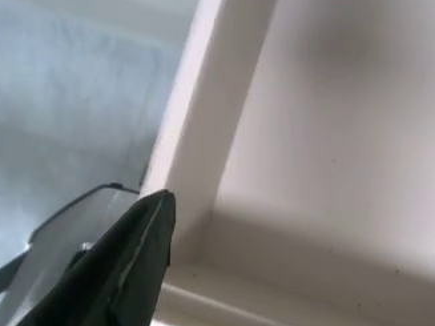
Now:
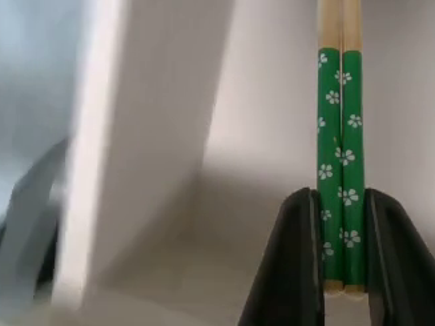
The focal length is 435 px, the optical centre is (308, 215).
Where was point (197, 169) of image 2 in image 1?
[211, 205]
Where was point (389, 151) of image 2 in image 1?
[351, 197]
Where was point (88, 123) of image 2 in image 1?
[159, 159]
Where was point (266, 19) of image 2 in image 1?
[269, 105]
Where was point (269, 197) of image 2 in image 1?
[263, 229]
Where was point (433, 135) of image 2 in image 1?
[382, 187]
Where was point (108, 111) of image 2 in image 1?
[172, 153]
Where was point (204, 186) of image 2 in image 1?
[215, 219]
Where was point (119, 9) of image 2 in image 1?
[188, 93]
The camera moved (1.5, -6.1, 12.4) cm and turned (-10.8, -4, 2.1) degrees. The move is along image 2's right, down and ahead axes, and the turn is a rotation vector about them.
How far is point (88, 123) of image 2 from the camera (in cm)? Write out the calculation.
Match in image 1: (159, 159)
Lens distortion: small
With the camera's turn undone = (159, 159) rotated by (10.8, 4, -2.1) degrees = (183, 80)
Disparity in x = 183 - 88 = 95 px
Pixels from centre = 183 - 308 = -125 px
Depth = (focal length * move right - pixels from centre * move ahead) / disparity = (435 * 1.5 - (-125) * 12.4) / 95 = (652.5 - (-1550)) / 95 = 2202.5 / 95 = 23.2 cm
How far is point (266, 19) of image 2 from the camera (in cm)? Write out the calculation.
Match in image 1: (269, 105)
Lens distortion: small
With the camera's turn undone = (269, 105) rotated by (10.8, 4, -2.1) degrees = (292, 14)
Disparity in x = 292 - 266 = 26 px
Pixels from centre = 292 - 308 = -16 px
Depth = (focal length * move right - pixels from centre * move ahead) / disparity = (435 * 1.5 - (-16) * 12.4) / 26 = (652.5 - (-198.4)) / 26 = 850.9 / 26 = 32.7 cm
